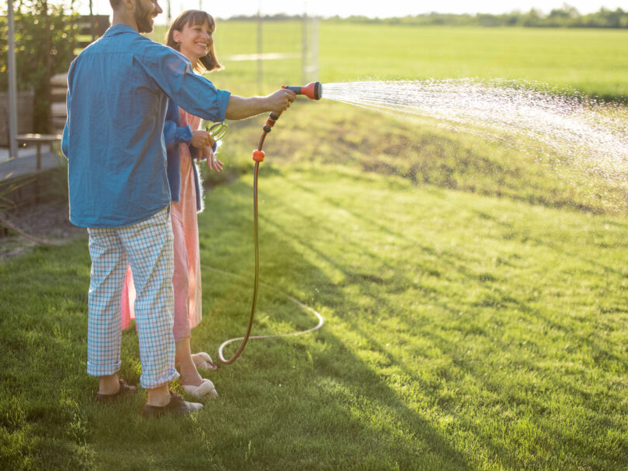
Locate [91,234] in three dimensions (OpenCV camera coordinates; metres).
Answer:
(-1.07, -0.01, 2.89)

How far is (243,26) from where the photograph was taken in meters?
22.0

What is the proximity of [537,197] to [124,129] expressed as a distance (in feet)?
21.0

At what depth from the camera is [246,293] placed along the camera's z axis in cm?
485

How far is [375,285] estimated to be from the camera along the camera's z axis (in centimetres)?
507

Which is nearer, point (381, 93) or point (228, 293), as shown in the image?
point (381, 93)

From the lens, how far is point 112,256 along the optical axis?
290 centimetres

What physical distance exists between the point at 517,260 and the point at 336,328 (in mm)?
2315

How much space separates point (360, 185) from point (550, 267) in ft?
12.7

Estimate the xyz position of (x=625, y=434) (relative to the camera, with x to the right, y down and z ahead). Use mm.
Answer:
(1591, 1019, 2967)

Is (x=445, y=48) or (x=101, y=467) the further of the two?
(x=445, y=48)

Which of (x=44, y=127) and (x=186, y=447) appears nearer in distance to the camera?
(x=186, y=447)

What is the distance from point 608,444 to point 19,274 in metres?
4.30

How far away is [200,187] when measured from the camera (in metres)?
3.54

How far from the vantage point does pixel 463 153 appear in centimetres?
1069

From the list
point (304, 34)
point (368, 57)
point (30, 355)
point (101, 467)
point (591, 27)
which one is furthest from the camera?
point (591, 27)

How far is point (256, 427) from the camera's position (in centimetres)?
292

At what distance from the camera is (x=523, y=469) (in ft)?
8.85

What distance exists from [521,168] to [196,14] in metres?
7.66

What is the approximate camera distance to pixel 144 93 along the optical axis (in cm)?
263

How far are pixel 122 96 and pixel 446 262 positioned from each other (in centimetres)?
381

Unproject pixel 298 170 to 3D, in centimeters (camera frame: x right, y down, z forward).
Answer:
(-26, -108, 976)

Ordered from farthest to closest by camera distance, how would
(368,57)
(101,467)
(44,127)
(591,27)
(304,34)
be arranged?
(591,27) > (368,57) > (304,34) > (44,127) > (101,467)
